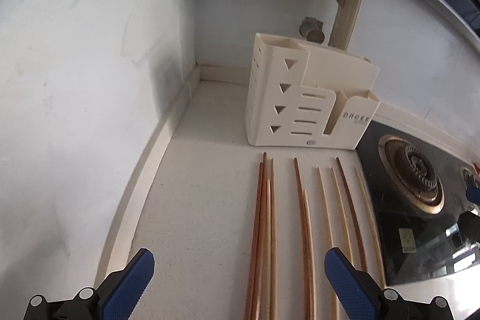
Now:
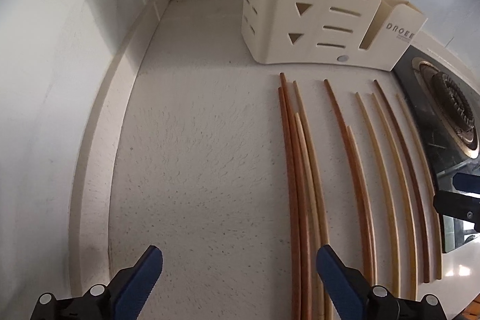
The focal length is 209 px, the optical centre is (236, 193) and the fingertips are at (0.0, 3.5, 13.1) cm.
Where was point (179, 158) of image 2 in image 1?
[190, 196]
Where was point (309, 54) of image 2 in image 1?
[285, 139]
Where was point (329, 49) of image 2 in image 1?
[300, 136]
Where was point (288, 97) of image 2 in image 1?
[265, 169]
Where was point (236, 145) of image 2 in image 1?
[227, 194]
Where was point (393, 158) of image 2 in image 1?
[339, 213]
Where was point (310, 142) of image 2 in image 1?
[273, 198]
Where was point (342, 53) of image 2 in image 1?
[310, 138]
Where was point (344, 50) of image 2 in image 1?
[311, 136]
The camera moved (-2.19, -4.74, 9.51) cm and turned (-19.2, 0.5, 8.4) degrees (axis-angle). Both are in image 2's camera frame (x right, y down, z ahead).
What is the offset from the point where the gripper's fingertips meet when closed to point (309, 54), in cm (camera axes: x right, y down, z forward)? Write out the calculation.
Match in image 1: (285, 139)
Lens distortion: too large to triangulate
Estimated depth ≈ 17.5 cm
Right of the camera ≈ 7.7 cm
Down from the camera ≈ -14.8 cm
Offset = (right, down, depth) − fingertips = (7.7, -14.8, 17.5) − (0.0, 3.5, 13.1) = (7.7, -18.3, 4.4) cm
Between the fingers? no
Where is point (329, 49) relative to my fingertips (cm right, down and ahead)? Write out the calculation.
Match in image 1: (300, 136)
Lens distortion: too large to triangulate
Estimated depth ≈ 16.8 cm
Right of the camera ≈ 9.9 cm
Down from the camera ≈ -15.4 cm
Offset = (right, down, depth) − fingertips = (9.9, -15.4, 16.8) − (0.0, 3.5, 13.1) = (9.9, -18.9, 3.7) cm
Between the fingers? no
